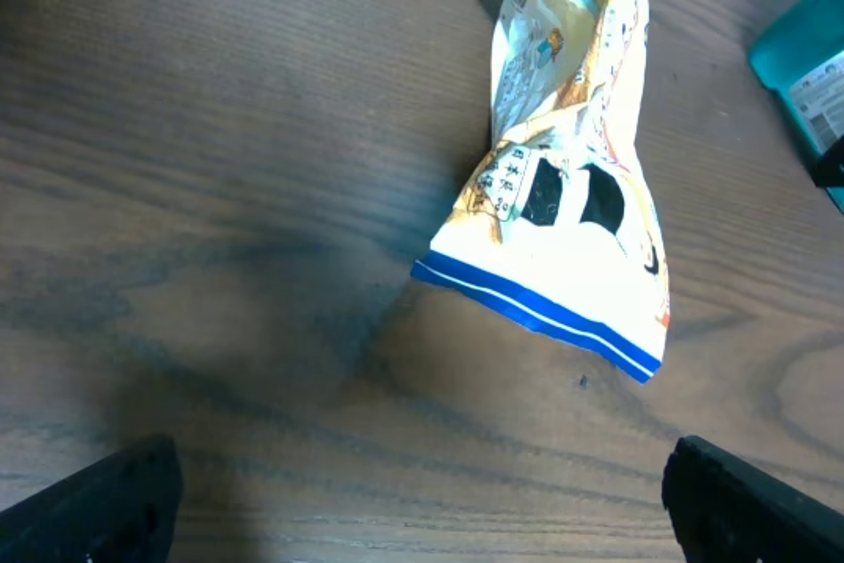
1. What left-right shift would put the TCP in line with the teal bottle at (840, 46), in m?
0.243 m to the right
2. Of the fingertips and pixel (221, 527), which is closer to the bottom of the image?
Pixel (221, 527)
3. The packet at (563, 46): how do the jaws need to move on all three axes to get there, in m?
0.054 m to the right / 0.068 m up / 0.135 m forward
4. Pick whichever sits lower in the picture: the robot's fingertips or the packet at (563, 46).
The robot's fingertips
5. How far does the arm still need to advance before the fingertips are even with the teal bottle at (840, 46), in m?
About 0.251 m
